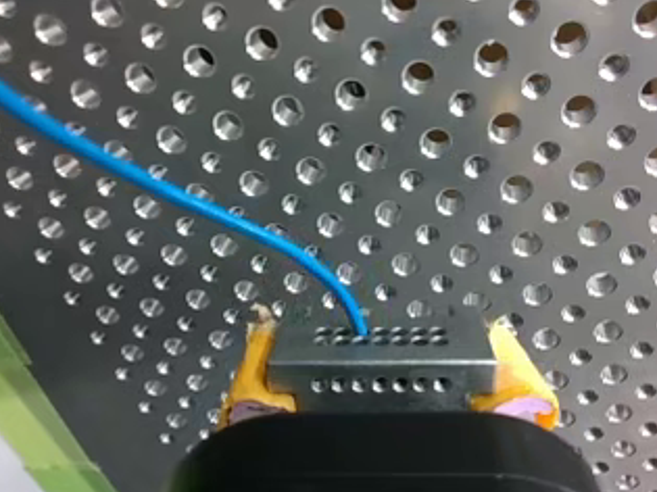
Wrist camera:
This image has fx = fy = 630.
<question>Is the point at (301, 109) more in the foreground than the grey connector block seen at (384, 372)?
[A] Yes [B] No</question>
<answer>B</answer>
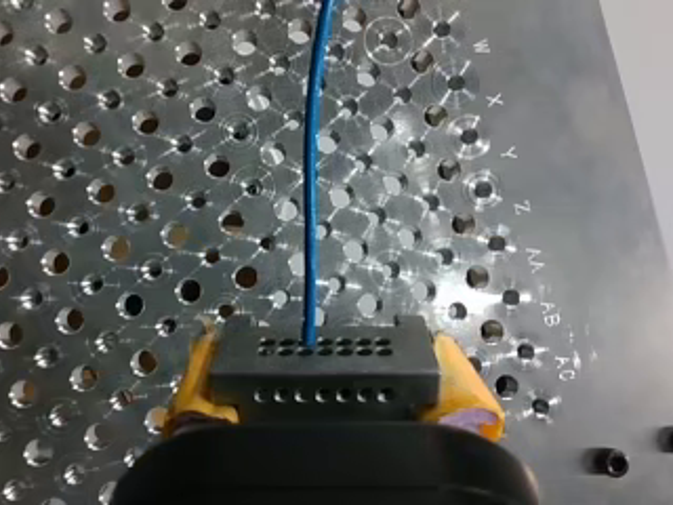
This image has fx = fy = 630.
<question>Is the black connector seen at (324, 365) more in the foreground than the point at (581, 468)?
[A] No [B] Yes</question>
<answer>B</answer>
